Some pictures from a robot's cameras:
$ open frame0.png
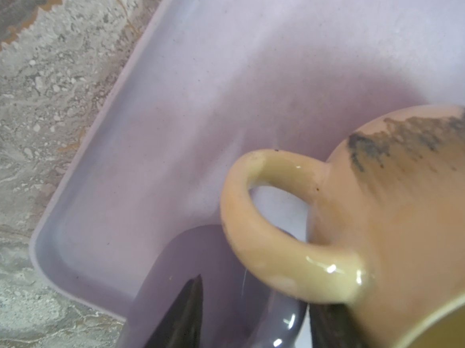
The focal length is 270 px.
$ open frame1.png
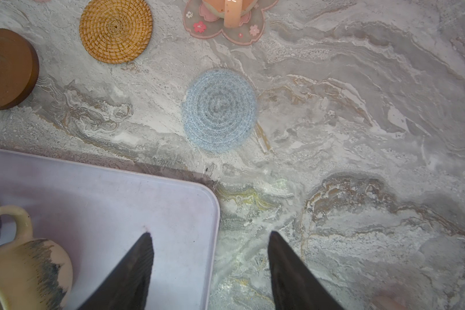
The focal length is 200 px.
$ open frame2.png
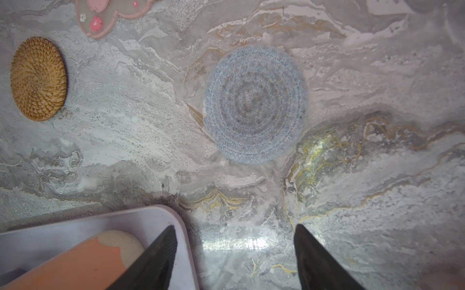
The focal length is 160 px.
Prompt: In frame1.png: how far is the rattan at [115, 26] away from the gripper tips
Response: 30.4 centimetres

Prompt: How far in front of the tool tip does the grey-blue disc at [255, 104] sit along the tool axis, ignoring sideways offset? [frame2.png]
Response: 10.1 centimetres

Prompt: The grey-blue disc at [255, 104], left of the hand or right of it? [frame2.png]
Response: Right

